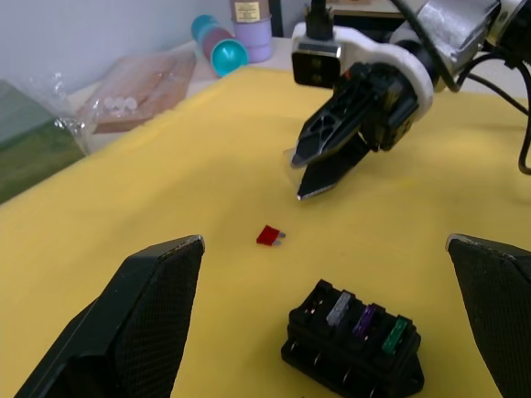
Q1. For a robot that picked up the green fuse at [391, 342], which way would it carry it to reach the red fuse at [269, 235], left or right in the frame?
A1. Left.

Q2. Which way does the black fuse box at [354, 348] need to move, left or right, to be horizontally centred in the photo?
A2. Left.

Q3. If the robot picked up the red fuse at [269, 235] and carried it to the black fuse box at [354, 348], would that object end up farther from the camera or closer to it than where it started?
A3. Closer.

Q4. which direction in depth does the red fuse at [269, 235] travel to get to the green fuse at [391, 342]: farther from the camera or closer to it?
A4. Closer.

